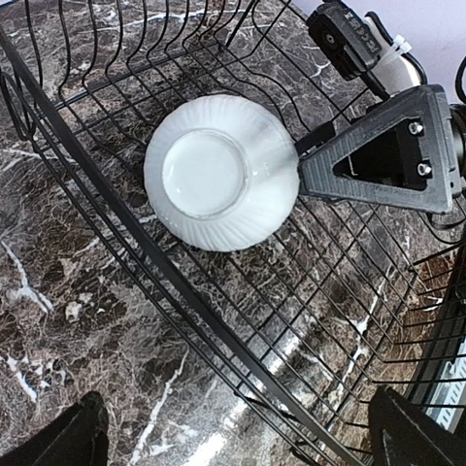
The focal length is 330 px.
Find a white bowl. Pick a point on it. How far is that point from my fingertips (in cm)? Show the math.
Where the fingertips would meet: pixel (239, 410), depth: about 9.2 cm
White bowl: pixel (221, 157), depth: about 19.6 cm
Forward = object depth - fingertip depth = 19.6 - 9.2 = 10.4 cm
Right of the fingertips: about -0.8 cm
Down from the fingertips: about -9.9 cm
Distance = sqrt(forward^2 + right^2 + down^2) = sqrt(10.4^2 + (-0.8)^2 + (-9.9)^2) = 14.4 cm
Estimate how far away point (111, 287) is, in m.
0.254
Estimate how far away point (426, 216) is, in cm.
46.3
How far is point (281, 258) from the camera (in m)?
0.327
